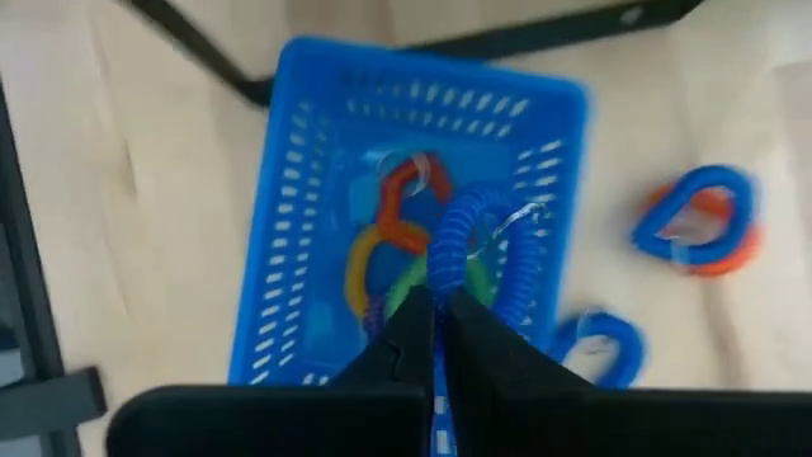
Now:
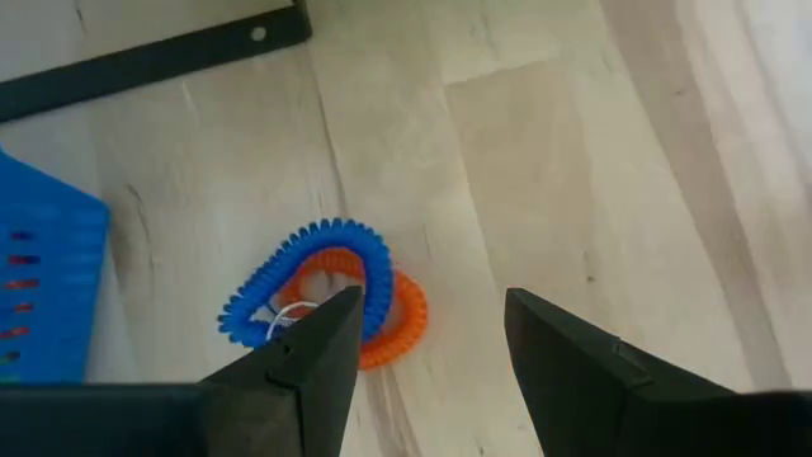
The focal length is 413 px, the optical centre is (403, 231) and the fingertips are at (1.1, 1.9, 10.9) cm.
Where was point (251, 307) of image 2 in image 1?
[659, 226]
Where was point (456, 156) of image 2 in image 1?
[778, 124]
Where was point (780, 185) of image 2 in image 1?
out of view
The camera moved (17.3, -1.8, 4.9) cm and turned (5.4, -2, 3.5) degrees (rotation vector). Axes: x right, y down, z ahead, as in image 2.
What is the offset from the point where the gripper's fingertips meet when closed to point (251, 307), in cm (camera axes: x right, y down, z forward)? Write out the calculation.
Match in image 1: (659, 226)
Lens distortion: small
With the camera's turn undone = (659, 226) rotated by (-5.4, 2, -3.5) degrees = (680, 249)
Shift in x = 680 − 251 = 429 px
Pixels from centre = 680 − 403 = 277 px
Depth = (focal length × move right − pixels from centre × move ahead) / shift = (413 × 17.3 − 277 × 4.9) / 429 = (7144.9 − 1357.3) / 429 = 5787.6 / 429 = 13.5 cm
Right of the camera = (x − centre x) × depth / focal length = (251 − 403) × 13.5 / 413 = -5.0 cm
Down from the camera = (y − centre y) × depth / focal length = (307 − 231) × 13.5 / 413 = 2.5 cm
From the fingertips = (right, down, depth) − fingertips = (-5.0, 2.5, 13.5) − (1.1, 1.9, 10.9) = (-6.1, 0.6, 2.6) cm
If I closed now, would that point be between the fingertips? no
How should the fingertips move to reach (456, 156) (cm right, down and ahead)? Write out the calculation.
Match in image 1: (778, 124)
Lens distortion: small
With the camera's turn undone = (778, 124) rotated by (-5.4, 2, -3.5) degrees = (790, 139)
Shift in x = 790 − 456 = 334 px
Pixels from centre = 790 − 403 = 387 px
Depth = (focal length × move right − pixels from centre × move ahead) / shift = (413 × 17.3 − 387 × 4.9) / 334 = (7144.9 − 1896.3) / 334 = 5248.6 / 334 = 15.7 cm
Right of the camera = (x − centre x) × depth / focal length = (456 − 403) × 15.7 / 413 = 2.0 cm
Down from the camera = (y − centre y) × depth / focal length = (156 − 231) × 15.7 / 413 = -2.9 cm
From the fingertips = (right, down, depth) − fingertips = (2.0, -2.9, 15.7) − (1.1, 1.9, 10.9) = (0.9, -4.8, 4.8) cm
If I closed now, would that point be between the fingertips? no
